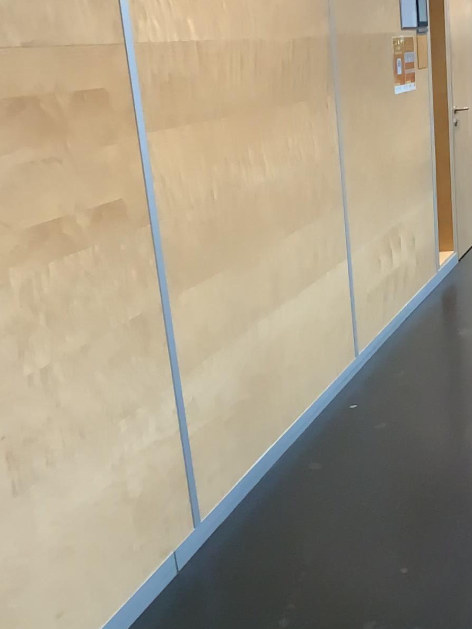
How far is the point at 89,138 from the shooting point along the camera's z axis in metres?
2.15

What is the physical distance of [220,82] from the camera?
2.78 metres

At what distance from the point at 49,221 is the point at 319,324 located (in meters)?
1.83

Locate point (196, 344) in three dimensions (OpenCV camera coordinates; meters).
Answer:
(-0.13, 0.10, 2.69)

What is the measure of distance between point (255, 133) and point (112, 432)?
128 cm

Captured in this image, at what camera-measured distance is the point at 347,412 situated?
11.8 ft

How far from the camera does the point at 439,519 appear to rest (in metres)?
2.69

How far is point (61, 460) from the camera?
208cm

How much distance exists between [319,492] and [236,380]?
484 millimetres

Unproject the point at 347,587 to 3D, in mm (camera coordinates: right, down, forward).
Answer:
(315, 770, 2401)

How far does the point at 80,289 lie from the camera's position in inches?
84.2

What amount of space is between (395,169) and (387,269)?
22.0 inches

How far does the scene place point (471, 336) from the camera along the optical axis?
427 cm

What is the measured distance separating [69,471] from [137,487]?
0.34m

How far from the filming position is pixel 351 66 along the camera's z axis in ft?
13.0

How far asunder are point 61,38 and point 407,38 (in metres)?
3.16

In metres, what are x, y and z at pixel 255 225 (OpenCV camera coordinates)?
(0.07, -0.32, 3.05)

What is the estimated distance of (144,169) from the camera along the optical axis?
239cm
